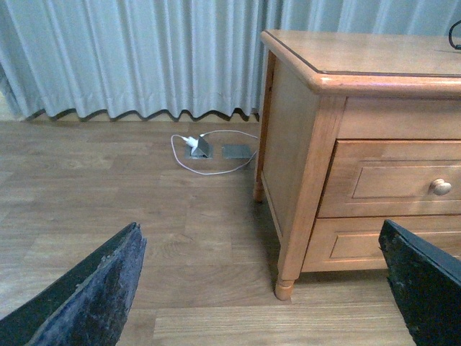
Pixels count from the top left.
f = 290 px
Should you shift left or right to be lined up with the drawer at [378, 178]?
The answer is right.
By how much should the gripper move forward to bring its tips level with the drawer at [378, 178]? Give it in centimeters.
31.9cm along the approach axis.
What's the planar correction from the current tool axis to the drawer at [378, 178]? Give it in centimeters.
The gripper should go 23.0cm right and 16.6cm down.
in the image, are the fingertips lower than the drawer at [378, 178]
Yes.
